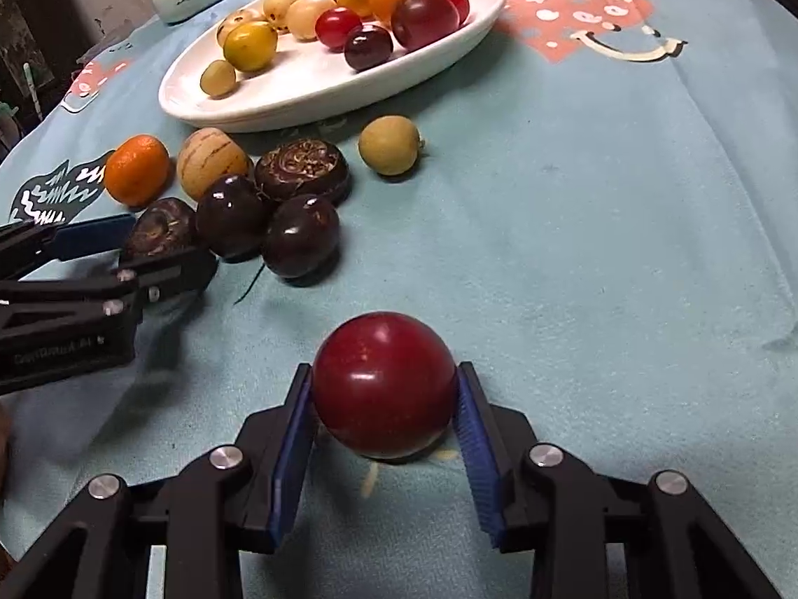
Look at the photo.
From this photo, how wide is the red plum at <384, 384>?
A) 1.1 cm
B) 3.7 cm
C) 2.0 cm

B)

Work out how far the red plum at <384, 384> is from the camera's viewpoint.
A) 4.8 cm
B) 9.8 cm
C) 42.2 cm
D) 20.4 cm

B)

